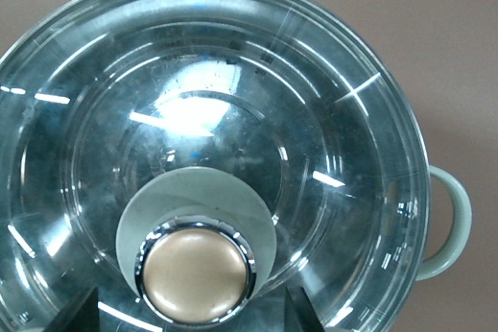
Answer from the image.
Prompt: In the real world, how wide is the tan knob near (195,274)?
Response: about 3.9 centimeters

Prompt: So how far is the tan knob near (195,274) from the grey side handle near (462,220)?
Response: about 17.0 centimeters

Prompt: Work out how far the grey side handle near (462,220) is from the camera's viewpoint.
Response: about 21.3 centimeters

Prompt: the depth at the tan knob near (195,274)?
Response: about 13.6 centimeters

